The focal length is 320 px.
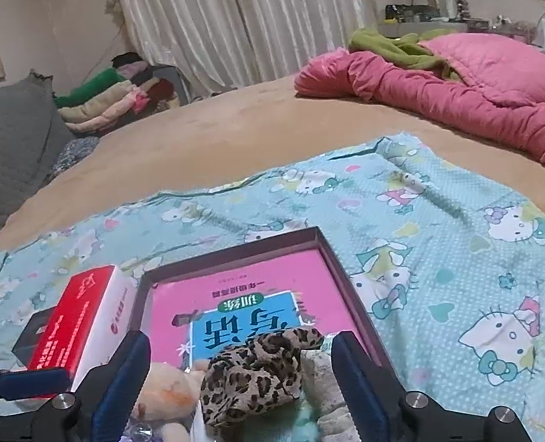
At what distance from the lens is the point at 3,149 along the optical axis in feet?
3.317

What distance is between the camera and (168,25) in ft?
7.715

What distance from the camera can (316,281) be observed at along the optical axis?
34.8 centimetres

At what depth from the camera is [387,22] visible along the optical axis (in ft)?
8.497

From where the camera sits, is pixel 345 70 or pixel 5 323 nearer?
pixel 5 323

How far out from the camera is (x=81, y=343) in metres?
0.226

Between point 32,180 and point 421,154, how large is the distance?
1.479m

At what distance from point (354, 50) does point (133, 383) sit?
45.19 inches

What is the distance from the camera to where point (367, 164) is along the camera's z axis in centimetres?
58.0

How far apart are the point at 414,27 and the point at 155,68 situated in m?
2.334

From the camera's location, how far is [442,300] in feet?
0.932

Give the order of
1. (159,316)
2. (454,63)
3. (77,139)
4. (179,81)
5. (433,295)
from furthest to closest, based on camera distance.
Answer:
(179,81) → (77,139) → (454,63) → (159,316) → (433,295)

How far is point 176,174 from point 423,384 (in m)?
0.688

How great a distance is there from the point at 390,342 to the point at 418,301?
55mm

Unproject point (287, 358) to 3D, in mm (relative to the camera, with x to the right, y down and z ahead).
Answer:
(10, 79, 174)

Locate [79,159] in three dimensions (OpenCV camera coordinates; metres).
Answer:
(-0.912, -0.316, 1.321)

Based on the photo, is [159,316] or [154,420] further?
[159,316]

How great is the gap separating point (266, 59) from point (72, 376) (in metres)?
2.940

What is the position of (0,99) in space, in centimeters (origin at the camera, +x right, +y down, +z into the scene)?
(-130.7, -65.3, 107.6)

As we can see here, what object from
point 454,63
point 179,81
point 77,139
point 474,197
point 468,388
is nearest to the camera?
point 468,388

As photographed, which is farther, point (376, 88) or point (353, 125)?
point (376, 88)

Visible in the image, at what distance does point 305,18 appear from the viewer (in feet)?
8.341

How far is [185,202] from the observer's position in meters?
0.594
